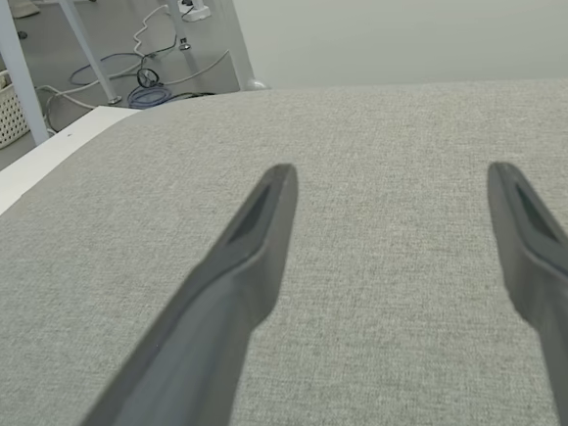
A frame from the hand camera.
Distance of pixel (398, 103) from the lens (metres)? Approximately 0.361 m.
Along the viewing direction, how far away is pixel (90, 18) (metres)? It's roughly 2.173 m from the lens.
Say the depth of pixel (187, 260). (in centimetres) About 27.8 cm.
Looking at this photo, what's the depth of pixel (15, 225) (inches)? I'd estimate 14.5 in.
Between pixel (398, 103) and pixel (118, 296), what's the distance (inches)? They're about 9.2 in apart.
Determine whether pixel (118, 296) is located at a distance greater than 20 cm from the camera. yes
